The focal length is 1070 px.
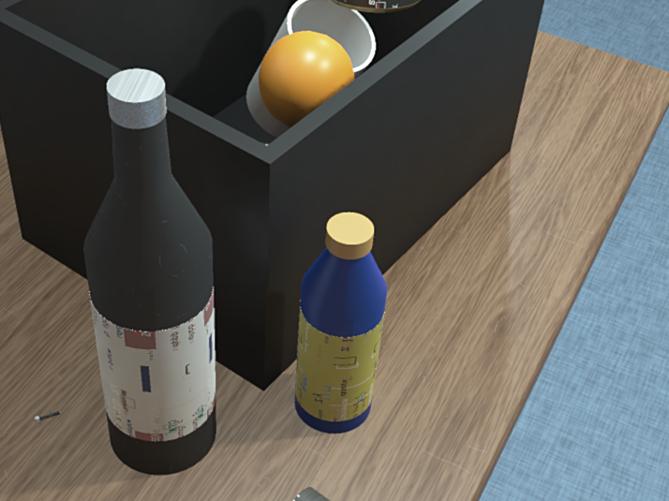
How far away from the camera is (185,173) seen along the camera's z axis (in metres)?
0.709

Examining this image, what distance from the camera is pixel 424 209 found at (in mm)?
911

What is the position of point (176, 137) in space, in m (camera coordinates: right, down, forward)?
(-0.102, -0.073, 0.693)

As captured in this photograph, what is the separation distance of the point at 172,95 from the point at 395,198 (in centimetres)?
24.9

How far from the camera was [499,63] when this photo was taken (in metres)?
0.899

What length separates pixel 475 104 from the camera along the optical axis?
0.896m

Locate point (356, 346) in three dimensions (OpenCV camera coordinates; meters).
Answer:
(0.015, 0.064, 0.714)

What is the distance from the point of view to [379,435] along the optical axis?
77.9cm

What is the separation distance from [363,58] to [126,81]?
0.384m

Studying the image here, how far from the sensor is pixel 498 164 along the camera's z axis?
1.017m

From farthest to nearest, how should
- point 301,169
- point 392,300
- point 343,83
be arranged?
1. point 392,300
2. point 343,83
3. point 301,169

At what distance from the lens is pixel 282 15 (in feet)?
3.465

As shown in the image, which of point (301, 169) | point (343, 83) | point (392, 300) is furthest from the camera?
point (392, 300)

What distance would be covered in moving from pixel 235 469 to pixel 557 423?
1.043 metres

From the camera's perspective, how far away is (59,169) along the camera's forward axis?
0.804 m

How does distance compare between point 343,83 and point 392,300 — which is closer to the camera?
point 343,83

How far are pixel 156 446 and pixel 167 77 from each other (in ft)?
1.198

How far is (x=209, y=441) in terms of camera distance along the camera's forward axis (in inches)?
29.65

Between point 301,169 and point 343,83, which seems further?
point 343,83

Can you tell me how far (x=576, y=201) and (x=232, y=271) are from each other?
388 mm

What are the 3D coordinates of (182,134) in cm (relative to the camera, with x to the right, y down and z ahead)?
(-9.8, -7.4, 68.7)

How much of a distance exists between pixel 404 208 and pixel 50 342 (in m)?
0.298
